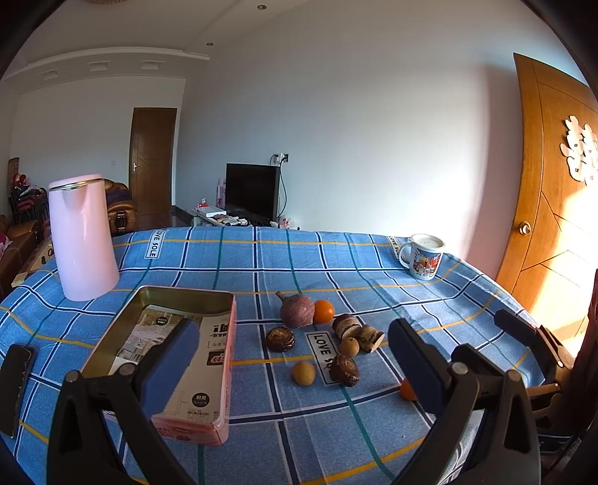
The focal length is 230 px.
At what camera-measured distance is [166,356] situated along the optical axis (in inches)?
2.89

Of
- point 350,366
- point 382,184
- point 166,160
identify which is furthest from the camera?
point 166,160

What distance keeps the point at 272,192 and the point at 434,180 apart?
115.4 centimetres

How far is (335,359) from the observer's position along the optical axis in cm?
23.5

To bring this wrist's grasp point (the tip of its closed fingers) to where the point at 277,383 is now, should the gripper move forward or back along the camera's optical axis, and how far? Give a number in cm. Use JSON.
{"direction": "forward", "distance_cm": 9.1}

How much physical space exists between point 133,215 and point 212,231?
2988mm

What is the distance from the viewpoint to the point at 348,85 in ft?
3.941

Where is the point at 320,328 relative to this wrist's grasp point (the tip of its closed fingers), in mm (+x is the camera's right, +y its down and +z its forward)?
(42, 73, 192)

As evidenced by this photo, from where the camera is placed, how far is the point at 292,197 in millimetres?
1797

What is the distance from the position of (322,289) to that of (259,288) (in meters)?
0.118

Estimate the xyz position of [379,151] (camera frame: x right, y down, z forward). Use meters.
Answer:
(0.527, -0.631, 1.215)

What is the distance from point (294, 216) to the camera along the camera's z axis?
5.975ft

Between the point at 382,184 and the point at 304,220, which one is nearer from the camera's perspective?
the point at 382,184

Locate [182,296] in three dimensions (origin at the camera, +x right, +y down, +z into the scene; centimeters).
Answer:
(-15.9, 5.9, 29.9)

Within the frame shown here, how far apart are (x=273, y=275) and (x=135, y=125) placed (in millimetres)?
4360

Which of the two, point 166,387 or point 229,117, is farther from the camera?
point 229,117

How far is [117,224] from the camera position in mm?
2385

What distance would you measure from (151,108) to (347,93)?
3757mm

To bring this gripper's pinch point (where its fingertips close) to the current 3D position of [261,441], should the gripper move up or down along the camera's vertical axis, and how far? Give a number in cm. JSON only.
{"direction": "down", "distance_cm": 13.3}

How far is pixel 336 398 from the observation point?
208 mm

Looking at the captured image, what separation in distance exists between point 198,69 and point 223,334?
433.9 cm

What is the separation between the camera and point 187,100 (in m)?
3.060

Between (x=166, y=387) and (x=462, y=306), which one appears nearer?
(x=166, y=387)

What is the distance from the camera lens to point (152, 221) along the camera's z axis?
11.111ft

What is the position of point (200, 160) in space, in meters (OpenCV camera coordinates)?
(-1.342, -1.381, 2.930)

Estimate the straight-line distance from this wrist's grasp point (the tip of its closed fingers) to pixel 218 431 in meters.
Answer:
0.120

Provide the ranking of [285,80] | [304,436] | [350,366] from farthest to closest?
1. [285,80]
2. [350,366]
3. [304,436]
